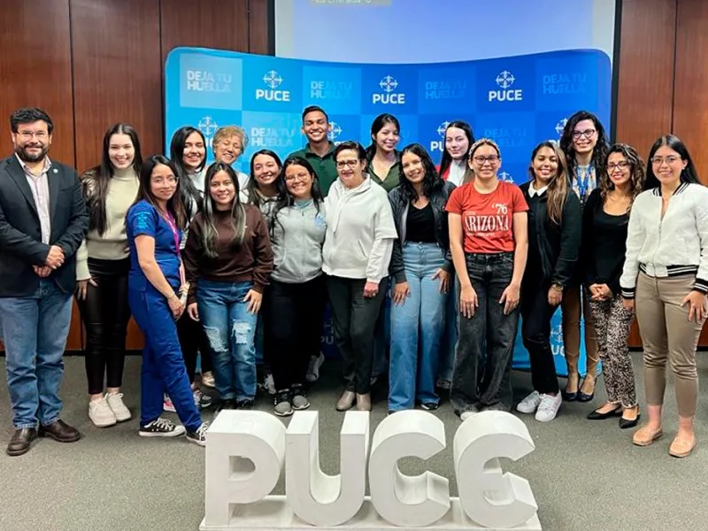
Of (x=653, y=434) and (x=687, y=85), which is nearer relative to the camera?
(x=653, y=434)

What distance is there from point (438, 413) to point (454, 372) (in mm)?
266

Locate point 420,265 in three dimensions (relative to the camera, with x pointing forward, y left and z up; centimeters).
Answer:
(325, -37, 0)

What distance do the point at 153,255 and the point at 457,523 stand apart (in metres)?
1.69

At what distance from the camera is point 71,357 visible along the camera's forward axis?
450cm

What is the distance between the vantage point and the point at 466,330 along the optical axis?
3.11 meters

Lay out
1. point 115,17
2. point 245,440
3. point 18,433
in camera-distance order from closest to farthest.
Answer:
point 245,440 < point 18,433 < point 115,17

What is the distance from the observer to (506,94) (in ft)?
13.5

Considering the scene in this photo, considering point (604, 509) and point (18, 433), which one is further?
point (18, 433)

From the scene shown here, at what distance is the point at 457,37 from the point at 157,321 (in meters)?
3.06

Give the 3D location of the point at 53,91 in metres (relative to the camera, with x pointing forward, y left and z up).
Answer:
(4.32, 2.20, 1.28)

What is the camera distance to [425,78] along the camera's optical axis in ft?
13.9

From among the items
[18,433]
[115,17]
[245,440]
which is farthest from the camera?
[115,17]

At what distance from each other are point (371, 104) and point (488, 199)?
5.27 feet

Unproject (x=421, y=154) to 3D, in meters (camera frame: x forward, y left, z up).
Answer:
(3.16, -0.36, 0.60)

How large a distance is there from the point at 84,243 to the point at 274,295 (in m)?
1.01

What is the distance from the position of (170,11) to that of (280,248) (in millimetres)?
2263

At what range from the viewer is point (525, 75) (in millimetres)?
4031

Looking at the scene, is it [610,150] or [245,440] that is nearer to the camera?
[245,440]

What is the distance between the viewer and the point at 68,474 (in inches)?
99.8

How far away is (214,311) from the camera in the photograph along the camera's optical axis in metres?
3.08

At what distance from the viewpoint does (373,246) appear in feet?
10.3

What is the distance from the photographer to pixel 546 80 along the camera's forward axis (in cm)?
396
